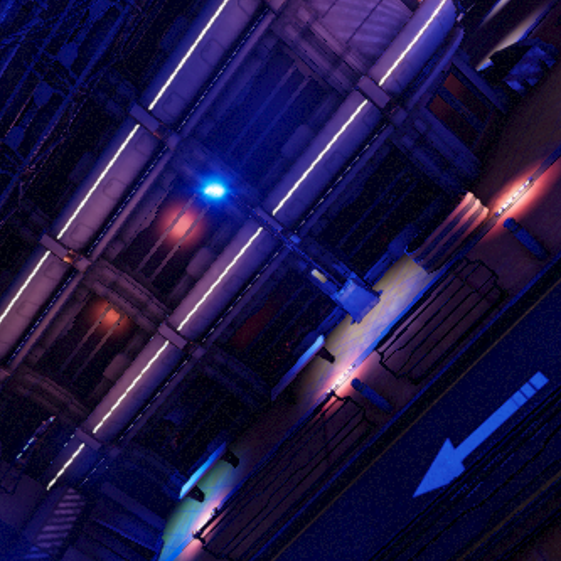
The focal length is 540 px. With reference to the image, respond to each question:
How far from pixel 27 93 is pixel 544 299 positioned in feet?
42.7

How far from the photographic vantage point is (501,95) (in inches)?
765

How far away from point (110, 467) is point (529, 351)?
16.5 m

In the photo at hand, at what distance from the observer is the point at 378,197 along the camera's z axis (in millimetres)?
17915

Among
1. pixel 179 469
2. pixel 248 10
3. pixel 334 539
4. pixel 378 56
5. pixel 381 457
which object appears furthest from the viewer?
pixel 179 469

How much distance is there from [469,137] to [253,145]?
7077 millimetres

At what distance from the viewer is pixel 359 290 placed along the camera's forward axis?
16846 mm

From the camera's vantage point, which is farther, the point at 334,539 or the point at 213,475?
the point at 213,475

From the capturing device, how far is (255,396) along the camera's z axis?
755 inches

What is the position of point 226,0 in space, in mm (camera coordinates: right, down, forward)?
(-1477, -7653, 15612)

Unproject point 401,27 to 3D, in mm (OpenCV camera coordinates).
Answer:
(3743, -7666, 17206)

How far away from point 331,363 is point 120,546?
369 inches

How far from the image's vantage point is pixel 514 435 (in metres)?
5.82

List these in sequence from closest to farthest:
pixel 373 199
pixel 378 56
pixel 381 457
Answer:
pixel 381 457, pixel 378 56, pixel 373 199

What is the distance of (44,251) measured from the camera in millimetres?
17314

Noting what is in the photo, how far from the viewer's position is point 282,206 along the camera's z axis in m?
16.8

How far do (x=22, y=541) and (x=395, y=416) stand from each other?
12.7 metres

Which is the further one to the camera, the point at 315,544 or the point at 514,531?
the point at 315,544

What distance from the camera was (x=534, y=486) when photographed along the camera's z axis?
697 cm

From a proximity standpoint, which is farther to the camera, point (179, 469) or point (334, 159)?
point (179, 469)

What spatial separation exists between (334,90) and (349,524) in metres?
12.6

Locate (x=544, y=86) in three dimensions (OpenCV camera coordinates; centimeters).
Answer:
(853, -614, 1782)

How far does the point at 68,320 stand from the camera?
19.0 meters
